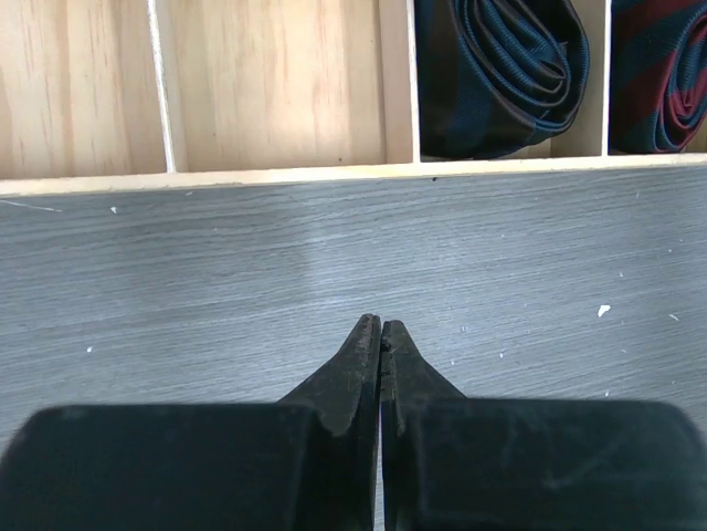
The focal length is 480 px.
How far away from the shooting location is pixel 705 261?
13.06 inches

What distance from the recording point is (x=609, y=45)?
9.29 inches

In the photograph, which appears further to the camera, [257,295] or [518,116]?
[257,295]

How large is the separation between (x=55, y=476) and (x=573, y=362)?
0.337 m

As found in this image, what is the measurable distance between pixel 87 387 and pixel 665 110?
0.333 metres

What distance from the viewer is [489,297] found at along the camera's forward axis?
0.974ft

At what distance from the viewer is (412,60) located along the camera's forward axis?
21.6 cm

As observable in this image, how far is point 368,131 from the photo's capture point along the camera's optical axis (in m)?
0.261

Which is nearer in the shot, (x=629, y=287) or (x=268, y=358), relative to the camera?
(x=268, y=358)

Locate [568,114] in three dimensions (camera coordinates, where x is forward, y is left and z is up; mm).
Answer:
(235, -109, 77)

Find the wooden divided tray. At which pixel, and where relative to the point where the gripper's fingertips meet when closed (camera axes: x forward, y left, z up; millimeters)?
[271,89], offset (99, 50, 109)

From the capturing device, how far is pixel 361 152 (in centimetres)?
26.2

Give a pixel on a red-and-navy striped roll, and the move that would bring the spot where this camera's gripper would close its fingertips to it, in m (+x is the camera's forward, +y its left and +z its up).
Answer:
(693, 65), offset (0.086, -0.169, 0.123)

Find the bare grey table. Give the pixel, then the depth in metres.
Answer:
(581, 256), 0.308 metres

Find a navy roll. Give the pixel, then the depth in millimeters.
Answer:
(498, 65), 217 millimeters

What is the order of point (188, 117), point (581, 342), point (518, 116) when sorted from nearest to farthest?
point (518, 116)
point (188, 117)
point (581, 342)

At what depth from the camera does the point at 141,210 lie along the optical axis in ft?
0.811

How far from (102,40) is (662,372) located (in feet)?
1.334

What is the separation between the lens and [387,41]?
0.244m

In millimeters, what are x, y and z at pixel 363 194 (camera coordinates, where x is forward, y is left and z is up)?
(270, -6, 40)

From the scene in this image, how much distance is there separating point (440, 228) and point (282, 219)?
9.3 cm
